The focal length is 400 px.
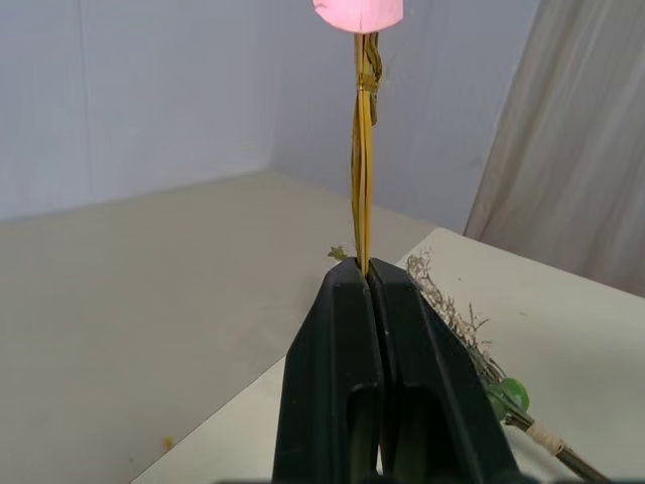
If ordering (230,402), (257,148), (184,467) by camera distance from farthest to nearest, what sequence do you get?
(257,148) → (230,402) → (184,467)

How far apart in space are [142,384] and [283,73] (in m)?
0.71

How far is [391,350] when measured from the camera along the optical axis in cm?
6.6

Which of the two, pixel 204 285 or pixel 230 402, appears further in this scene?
pixel 204 285

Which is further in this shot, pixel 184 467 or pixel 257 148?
pixel 257 148

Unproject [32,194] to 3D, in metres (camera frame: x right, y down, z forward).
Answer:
(-0.385, -0.066, 0.516)

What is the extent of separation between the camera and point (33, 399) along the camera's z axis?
0.28 meters

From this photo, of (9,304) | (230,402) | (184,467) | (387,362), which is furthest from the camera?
(9,304)

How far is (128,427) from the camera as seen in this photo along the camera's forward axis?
27.0cm

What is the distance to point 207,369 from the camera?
33.1 cm

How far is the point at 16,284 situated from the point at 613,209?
59.07 inches

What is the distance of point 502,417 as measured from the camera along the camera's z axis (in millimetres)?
292

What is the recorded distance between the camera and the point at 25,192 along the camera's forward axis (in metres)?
0.51

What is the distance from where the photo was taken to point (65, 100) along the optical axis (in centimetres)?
50.6

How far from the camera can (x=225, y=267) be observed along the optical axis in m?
0.49

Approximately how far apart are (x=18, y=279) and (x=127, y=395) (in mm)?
211

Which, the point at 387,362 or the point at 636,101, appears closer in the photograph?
the point at 387,362

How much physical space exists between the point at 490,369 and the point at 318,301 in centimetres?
29.9

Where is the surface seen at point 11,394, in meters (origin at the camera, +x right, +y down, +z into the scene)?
(-0.222, 0.108, 0.278)

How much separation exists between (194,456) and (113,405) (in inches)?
2.96

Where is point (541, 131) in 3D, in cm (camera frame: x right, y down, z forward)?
(71.2, -36.8, 128.0)

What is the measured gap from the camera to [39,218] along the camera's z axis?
0.53 meters

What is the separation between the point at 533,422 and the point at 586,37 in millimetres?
1269
